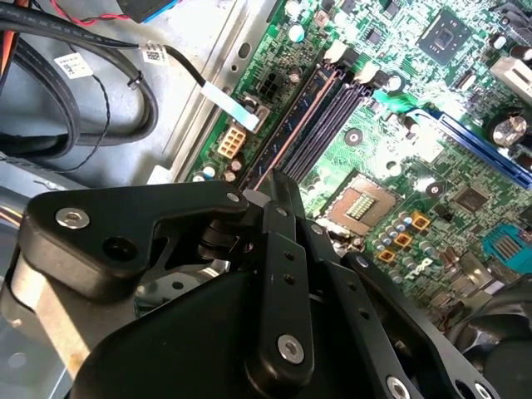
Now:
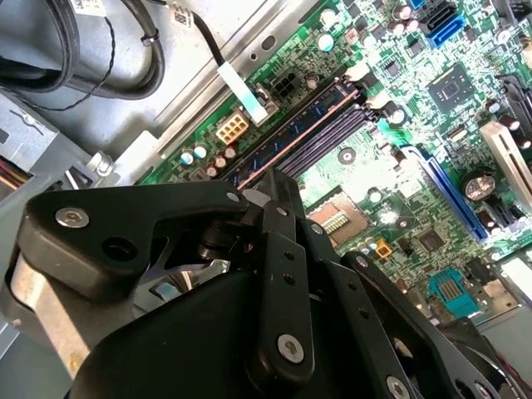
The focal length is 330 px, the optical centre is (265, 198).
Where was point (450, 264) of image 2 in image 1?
[502, 219]
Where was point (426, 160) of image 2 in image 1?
[438, 119]
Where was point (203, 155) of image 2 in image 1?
[212, 174]
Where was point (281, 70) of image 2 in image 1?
[262, 73]
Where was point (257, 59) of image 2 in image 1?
[238, 69]
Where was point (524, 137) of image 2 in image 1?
out of view
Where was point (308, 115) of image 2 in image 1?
[299, 108]
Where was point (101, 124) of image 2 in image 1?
[118, 169]
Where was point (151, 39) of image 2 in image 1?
[137, 81]
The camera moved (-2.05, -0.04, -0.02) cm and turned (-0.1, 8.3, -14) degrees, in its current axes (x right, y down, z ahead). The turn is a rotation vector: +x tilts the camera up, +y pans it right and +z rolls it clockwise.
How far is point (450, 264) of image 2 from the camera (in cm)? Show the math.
Same point in image 1: (502, 219)
Lens distortion: small
Without the rotation = (502, 219) rotated by (0.1, -8.3, 14) degrees = (426, 263)
Parallax in x = 426 - 450 = -24 px
Pixels from centre = 426 - 265 = 161 px
Depth = (focal length * move right - pixels from centre * move ahead) / parallax = (330 * (-2.05) - 161 * (-0.02)) / (-24) = (-676.5 - (-3.22)) / (-24) = -673.28 / (-24) = 28.1 cm
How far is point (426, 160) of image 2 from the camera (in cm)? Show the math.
Same point in image 1: (438, 119)
Lens distortion: small
Without the rotation = (438, 119) rotated by (0.1, -8.3, 14) degrees = (394, 159)
Parallax in x = 394 - 426 = -32 px
Pixels from centre = 394 - 265 = 129 px
Depth = (focal length * move right - pixels from centre * move ahead) / parallax = (330 * (-2.05) - 129 * (-0.02)) / (-32) = (-676.5 - (-2.58)) / (-32) = -673.92 / (-32) = 21.1 cm
